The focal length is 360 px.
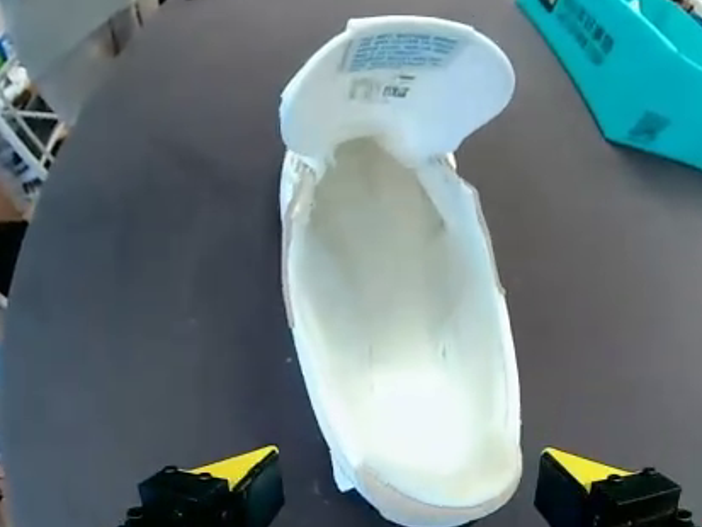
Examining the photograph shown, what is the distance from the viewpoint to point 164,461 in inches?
7.46

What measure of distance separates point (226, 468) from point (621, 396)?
0.257 m

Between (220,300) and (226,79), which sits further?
(226,79)

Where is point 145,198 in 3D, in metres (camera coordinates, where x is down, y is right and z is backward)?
(-0.064, -0.184, -0.278)

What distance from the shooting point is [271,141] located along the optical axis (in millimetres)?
293

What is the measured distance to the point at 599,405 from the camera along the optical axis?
0.190 m

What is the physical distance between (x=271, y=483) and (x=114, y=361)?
0.198 meters

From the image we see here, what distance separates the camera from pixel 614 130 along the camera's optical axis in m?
0.289

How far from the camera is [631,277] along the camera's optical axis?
0.231 m

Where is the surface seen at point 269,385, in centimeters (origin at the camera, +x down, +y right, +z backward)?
(7.3, -5.2, -20.9)

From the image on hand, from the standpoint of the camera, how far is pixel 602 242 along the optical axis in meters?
0.245

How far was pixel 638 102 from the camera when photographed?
0.809 feet

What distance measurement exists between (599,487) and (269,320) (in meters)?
0.205

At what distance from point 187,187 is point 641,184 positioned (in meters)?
0.431

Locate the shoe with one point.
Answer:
(398, 296)

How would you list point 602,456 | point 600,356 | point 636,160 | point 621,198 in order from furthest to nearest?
point 636,160, point 621,198, point 600,356, point 602,456

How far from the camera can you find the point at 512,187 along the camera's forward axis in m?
0.267

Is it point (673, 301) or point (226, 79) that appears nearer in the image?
point (673, 301)
